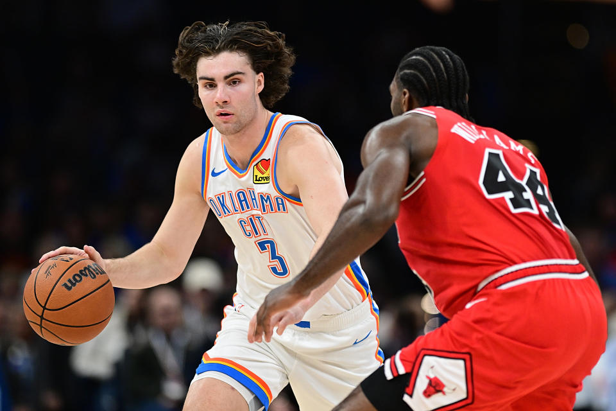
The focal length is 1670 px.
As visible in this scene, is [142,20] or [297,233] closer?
[297,233]

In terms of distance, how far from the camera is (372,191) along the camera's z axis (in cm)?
631

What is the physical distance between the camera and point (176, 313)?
19.0 m

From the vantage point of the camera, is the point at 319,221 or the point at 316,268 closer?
the point at 316,268

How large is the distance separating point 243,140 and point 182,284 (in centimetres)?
1296

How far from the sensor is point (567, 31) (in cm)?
2625

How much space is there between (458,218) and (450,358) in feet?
1.94

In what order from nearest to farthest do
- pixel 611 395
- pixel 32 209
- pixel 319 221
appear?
1. pixel 319 221
2. pixel 611 395
3. pixel 32 209

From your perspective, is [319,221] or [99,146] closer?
[319,221]

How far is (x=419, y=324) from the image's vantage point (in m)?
19.5

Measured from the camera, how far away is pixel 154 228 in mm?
23859

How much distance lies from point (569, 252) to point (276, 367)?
2.76 m

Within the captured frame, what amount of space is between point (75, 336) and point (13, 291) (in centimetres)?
1118

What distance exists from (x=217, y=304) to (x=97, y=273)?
430 inches

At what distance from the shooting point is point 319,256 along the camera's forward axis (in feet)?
21.1

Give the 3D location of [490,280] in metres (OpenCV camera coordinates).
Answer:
(0.72, 0.30, 6.61)

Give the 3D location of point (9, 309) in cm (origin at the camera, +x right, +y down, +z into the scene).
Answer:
(-334, 116, 1872)

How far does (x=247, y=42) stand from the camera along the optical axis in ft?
31.4

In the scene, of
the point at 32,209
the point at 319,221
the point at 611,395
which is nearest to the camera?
the point at 319,221

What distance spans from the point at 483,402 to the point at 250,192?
3.13 metres

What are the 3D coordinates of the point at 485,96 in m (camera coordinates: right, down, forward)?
(2.91, -1.78, 27.44)

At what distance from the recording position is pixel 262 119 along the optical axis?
9555 millimetres

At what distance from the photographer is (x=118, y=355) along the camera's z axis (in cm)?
1937
